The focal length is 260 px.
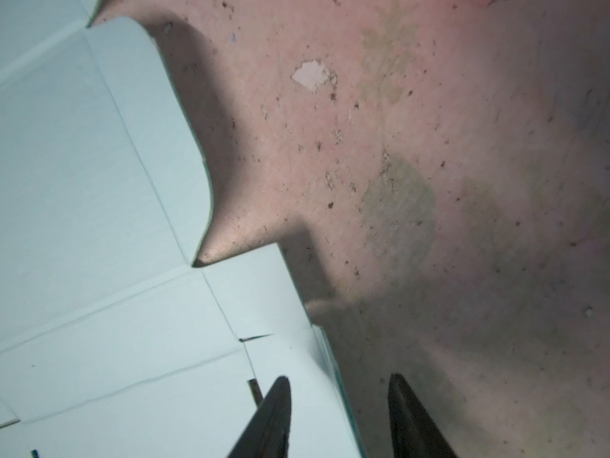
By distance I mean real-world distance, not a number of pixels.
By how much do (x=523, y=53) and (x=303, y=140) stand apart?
0.09m

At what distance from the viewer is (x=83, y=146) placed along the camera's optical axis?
0.429ft

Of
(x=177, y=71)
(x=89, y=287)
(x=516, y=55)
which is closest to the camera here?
(x=516, y=55)

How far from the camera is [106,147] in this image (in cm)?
12.9

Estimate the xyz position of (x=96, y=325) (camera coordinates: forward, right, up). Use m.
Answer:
(0.145, -0.104, -0.046)

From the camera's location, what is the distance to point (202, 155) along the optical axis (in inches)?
4.70

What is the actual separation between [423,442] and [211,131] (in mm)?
125

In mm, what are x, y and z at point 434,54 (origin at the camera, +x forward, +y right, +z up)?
(96, 49, 61)

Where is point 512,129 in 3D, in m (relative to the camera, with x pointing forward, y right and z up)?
(0.093, 0.079, 0.036)

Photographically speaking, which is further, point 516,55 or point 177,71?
point 177,71

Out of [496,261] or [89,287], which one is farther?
[89,287]

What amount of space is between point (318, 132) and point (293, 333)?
8.4cm

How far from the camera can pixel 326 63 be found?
0.10 metres

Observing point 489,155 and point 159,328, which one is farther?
point 159,328

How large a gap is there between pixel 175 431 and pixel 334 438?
0.09 metres

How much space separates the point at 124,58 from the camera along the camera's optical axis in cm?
12.1

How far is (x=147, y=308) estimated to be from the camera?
0.449 feet

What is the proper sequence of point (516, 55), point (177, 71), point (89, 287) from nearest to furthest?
1. point (516, 55)
2. point (177, 71)
3. point (89, 287)

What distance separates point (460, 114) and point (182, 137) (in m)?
0.11

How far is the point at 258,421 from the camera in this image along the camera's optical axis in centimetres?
7.2

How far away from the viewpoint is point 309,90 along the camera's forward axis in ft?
0.35

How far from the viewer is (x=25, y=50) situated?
130mm

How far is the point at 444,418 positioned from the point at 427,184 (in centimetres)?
10.4
